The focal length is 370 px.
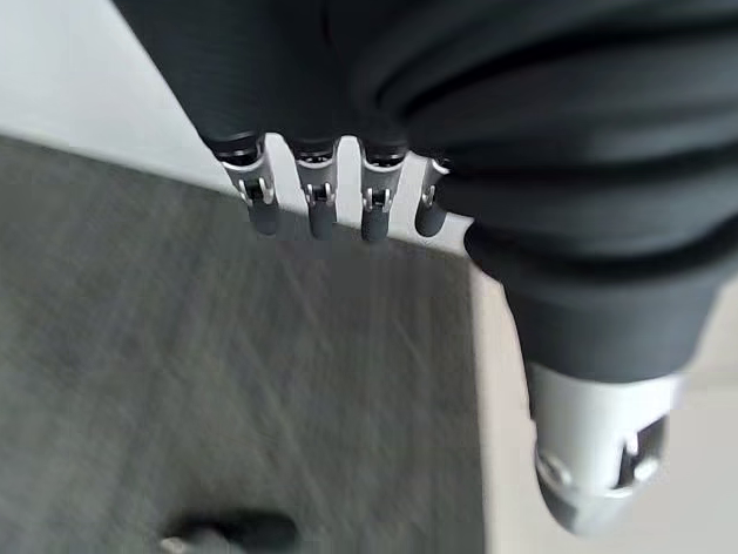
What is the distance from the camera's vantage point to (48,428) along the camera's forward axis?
49.1 cm

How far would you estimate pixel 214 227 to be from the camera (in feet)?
2.296

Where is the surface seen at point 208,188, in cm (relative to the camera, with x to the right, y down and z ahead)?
(-31.0, -17.0, 72.8)

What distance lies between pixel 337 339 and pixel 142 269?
350 millimetres

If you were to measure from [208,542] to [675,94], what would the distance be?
66.2 centimetres

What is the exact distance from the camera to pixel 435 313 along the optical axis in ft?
2.653

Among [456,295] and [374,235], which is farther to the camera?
[456,295]

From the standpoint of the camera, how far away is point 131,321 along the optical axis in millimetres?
584

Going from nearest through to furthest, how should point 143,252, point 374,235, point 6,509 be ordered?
point 374,235
point 6,509
point 143,252

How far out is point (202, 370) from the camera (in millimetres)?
590

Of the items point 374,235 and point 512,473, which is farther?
point 512,473

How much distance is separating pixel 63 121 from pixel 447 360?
2.780 ft

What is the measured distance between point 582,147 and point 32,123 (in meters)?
0.936

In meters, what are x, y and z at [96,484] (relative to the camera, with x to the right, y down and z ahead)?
(-0.366, 0.279, 0.485)

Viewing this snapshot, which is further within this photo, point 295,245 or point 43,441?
point 295,245

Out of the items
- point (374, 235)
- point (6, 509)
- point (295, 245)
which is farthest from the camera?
point (295, 245)

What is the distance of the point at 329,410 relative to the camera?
0.638m

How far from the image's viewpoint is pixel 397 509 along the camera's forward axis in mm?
613

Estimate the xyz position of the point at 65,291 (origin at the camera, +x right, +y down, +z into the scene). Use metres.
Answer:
(-0.460, 0.023, 0.567)

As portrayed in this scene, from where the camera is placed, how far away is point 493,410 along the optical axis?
75.8cm

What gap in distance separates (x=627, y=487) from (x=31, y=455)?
0.668 metres

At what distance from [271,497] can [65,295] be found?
439mm

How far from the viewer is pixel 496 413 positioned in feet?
2.439
